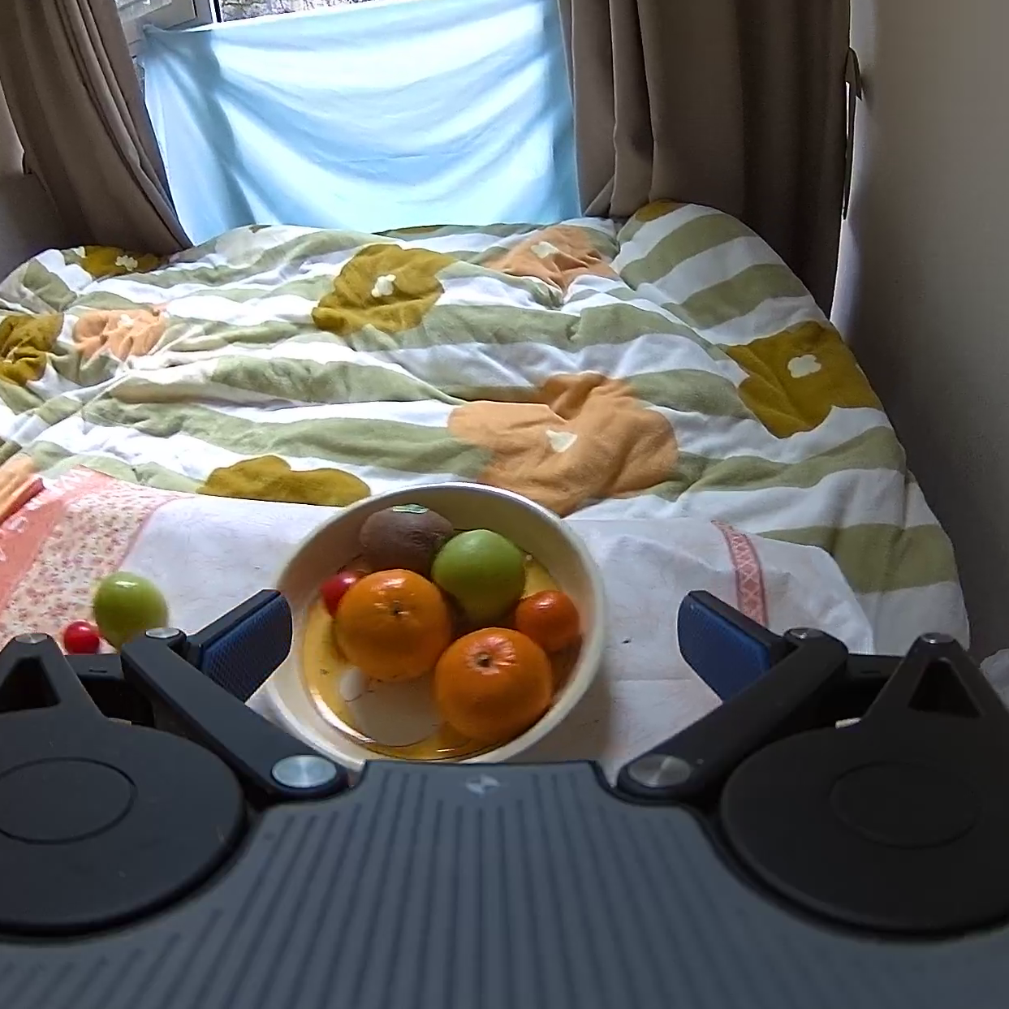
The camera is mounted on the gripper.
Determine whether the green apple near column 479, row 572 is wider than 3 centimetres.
yes

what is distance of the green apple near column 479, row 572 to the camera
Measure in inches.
12.7 inches

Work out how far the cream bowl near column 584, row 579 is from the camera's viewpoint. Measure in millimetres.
334 millimetres

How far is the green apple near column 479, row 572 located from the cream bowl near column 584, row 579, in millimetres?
61 millimetres

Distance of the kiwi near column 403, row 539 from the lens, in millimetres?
354 millimetres

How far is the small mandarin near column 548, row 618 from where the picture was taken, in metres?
0.310 metres

